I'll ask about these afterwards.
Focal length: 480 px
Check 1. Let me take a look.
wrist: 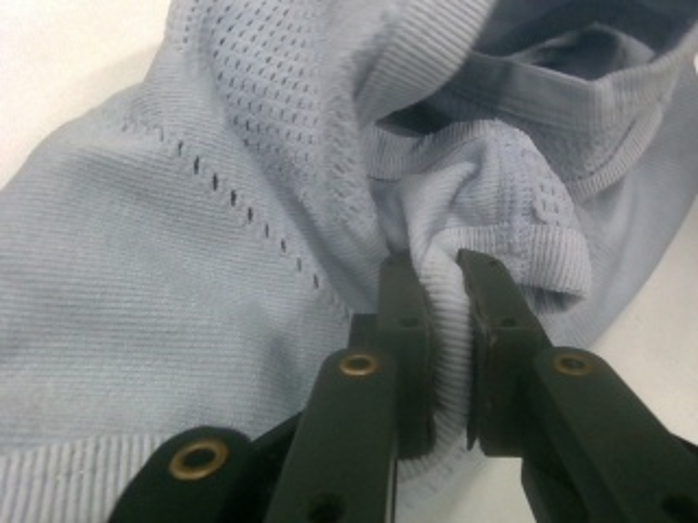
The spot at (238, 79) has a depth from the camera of 123mm.
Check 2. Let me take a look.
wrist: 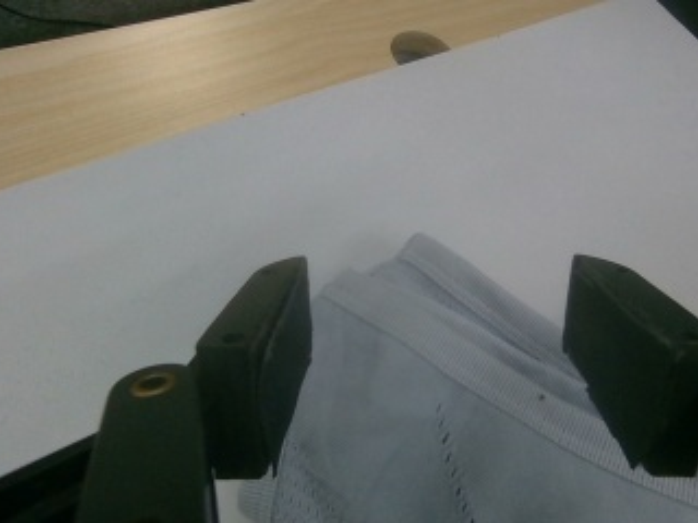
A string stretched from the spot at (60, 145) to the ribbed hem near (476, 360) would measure 230mm.
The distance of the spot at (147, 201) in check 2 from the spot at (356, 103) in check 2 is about 126mm.
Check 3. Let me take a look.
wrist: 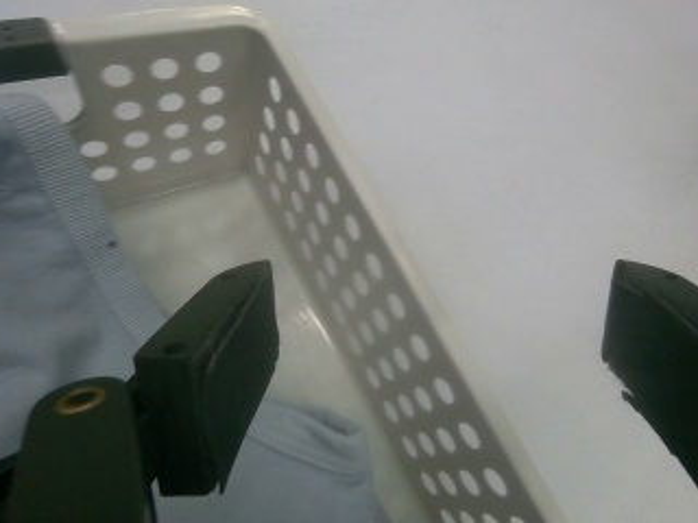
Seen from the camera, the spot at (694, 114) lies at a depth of 358mm.
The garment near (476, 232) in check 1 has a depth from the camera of 113mm.
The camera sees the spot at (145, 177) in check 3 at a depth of 207mm.
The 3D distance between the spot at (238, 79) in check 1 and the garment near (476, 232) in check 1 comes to 71mm.
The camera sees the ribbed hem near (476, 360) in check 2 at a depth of 213mm.
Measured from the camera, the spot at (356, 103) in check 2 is 274mm away.
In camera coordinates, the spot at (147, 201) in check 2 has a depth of 221mm.
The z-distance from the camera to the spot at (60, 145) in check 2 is 249mm.
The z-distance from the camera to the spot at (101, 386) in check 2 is 184mm.
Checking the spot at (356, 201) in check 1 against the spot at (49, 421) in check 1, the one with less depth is the spot at (49, 421) in check 1.
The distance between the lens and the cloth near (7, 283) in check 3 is 148mm.
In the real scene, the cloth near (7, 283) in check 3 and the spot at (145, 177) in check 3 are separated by 74mm, point to point.
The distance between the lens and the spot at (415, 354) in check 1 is 78mm.
